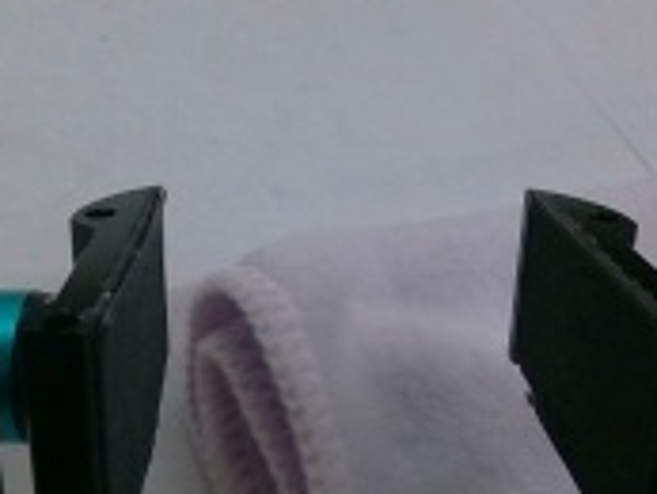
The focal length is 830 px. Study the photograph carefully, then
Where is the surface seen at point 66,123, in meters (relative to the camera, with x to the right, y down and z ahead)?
(-0.050, -0.023, 0.151)

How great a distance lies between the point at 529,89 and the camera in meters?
0.204

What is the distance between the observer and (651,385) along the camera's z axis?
0.078 meters

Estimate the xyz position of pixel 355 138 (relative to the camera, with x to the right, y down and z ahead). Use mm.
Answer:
(5, -23, 174)

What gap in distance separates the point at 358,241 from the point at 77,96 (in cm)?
6.1

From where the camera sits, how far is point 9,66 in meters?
0.154

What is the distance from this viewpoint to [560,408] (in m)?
0.097

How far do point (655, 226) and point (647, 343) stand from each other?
0.393 ft

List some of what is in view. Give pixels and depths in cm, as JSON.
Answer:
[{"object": "towel", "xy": [294, 389], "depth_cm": 9.8}]

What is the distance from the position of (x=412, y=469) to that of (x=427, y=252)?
0.159ft

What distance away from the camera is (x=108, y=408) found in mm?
72

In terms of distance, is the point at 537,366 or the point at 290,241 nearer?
the point at 537,366

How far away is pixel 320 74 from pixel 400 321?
65 mm

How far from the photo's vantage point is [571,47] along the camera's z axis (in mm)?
219

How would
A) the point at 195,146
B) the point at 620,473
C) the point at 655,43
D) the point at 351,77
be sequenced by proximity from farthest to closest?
the point at 655,43, the point at 351,77, the point at 195,146, the point at 620,473

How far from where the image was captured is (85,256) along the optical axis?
83mm

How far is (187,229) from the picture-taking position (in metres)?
0.147

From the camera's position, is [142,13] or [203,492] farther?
[142,13]
